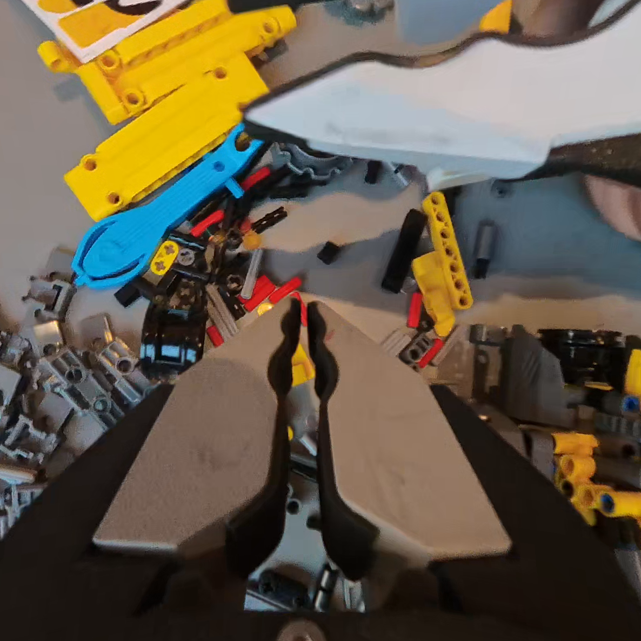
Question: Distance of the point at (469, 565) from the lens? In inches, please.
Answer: approximately 2.4 inches

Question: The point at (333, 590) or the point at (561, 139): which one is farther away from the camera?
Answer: the point at (333, 590)

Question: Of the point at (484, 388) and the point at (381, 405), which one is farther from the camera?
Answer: the point at (484, 388)

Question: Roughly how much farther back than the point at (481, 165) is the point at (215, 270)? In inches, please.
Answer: approximately 3.4 inches

